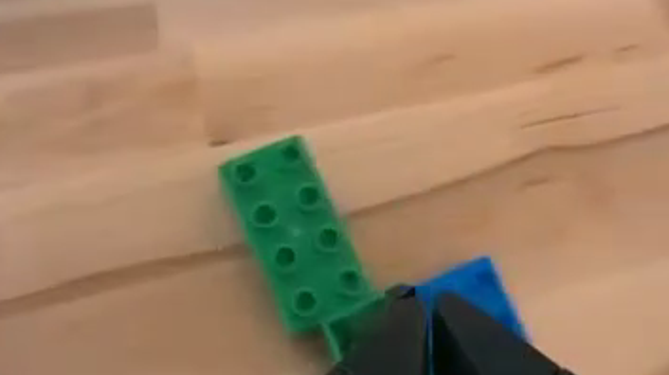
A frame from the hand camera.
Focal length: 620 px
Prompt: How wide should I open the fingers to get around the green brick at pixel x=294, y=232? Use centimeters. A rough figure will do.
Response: I'd put it at 3 centimetres.

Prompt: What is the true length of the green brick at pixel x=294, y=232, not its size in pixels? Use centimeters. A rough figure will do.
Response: Around 6 centimetres long.

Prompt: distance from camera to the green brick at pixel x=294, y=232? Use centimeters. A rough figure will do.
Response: Roughly 21 centimetres from the viewpoint.

